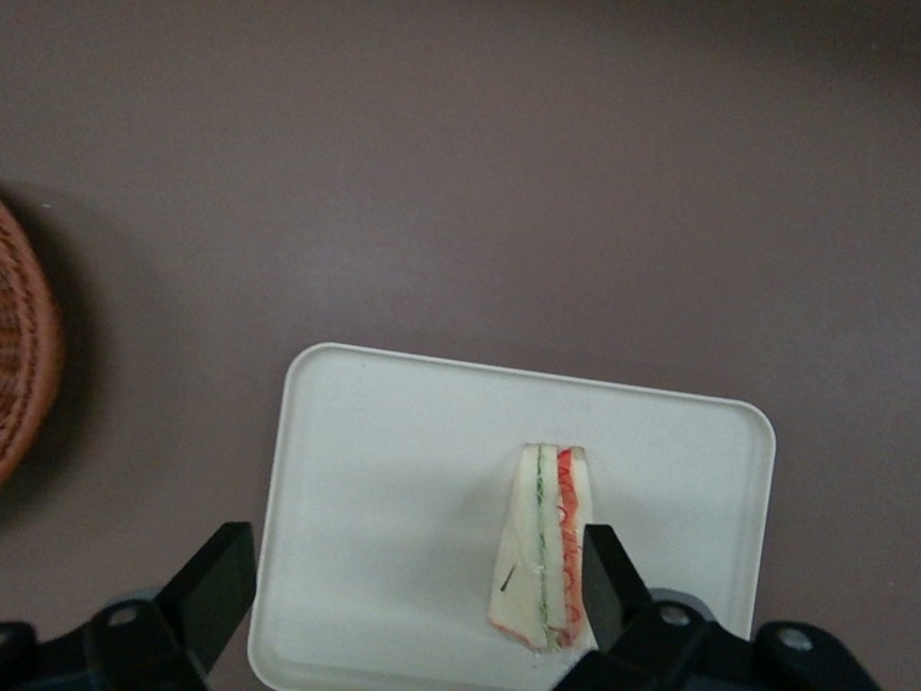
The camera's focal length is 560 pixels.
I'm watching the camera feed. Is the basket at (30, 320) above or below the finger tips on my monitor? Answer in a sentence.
In the photo, the basket at (30, 320) is above the finger tips.
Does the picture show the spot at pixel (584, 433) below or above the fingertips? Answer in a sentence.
The spot at pixel (584, 433) appears above the fingertips in the picture.
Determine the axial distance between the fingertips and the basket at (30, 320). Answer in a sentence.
To be level with the basket at (30, 320), the gripper must still advance 215 millimeters.
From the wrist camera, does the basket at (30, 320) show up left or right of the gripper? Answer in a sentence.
To reach the basket at (30, 320), the hand has to go left.
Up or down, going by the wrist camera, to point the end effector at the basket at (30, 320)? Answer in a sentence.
Per the wrist feed, pointing the jaws at the basket at (30, 320) needs a move up.
